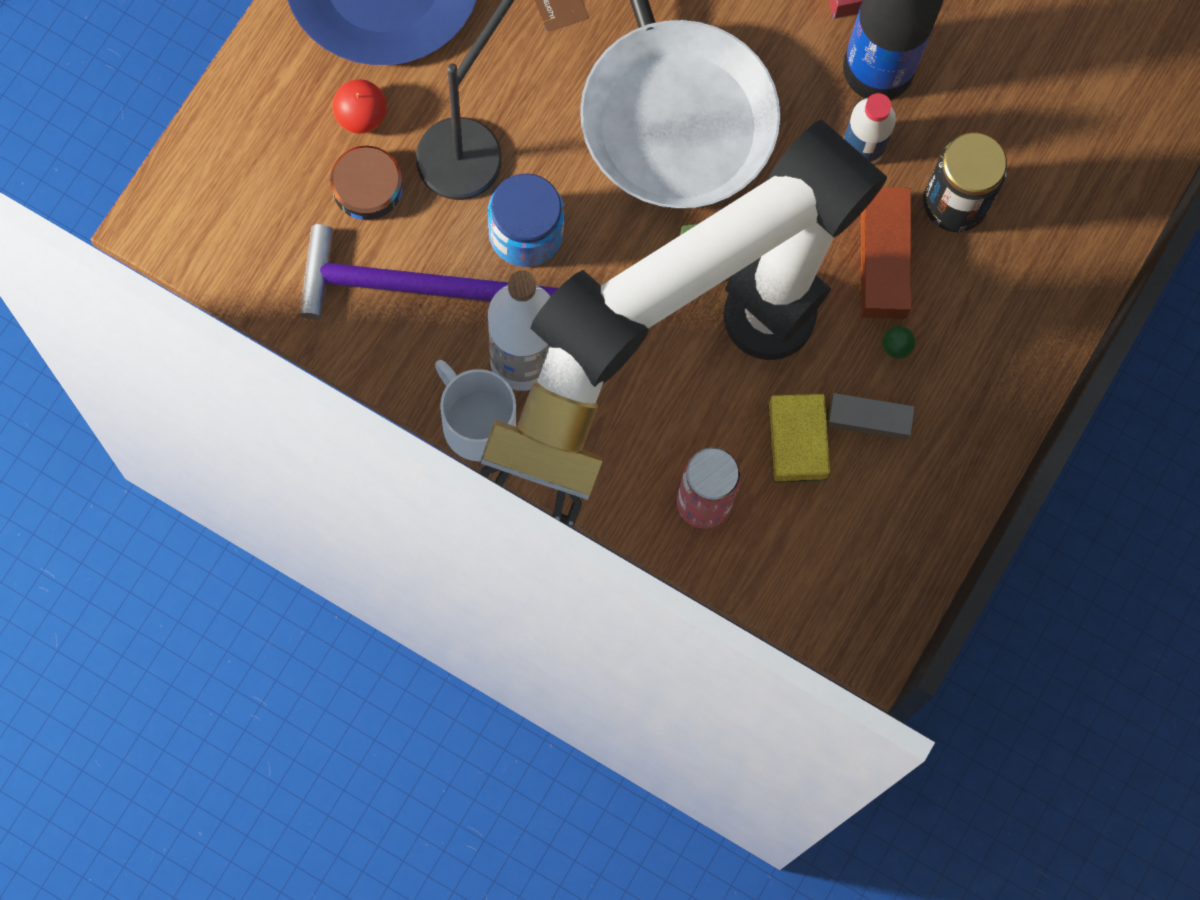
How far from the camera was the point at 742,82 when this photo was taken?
10.074 ft

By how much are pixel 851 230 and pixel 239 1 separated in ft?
4.370

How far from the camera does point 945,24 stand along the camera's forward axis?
3.106 meters

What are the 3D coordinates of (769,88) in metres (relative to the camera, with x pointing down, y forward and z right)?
(-0.436, 3.037, 0.204)

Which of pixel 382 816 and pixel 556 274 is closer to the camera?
pixel 556 274

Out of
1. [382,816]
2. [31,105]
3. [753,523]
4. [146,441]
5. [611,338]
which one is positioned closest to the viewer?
[611,338]

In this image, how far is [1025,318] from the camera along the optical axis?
3.019 metres

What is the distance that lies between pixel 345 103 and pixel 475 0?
0.707ft

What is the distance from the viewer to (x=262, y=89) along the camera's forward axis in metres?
3.060

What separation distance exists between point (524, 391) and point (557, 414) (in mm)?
407

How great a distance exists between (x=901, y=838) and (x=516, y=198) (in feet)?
4.110

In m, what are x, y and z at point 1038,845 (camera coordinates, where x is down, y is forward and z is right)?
(0.577, 3.674, 0.640)

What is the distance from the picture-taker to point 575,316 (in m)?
2.555

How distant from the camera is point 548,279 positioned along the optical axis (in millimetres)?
3013

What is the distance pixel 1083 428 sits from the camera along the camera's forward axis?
274.3 centimetres

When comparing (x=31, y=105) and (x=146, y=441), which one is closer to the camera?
(x=146, y=441)

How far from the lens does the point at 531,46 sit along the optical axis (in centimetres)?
308.3
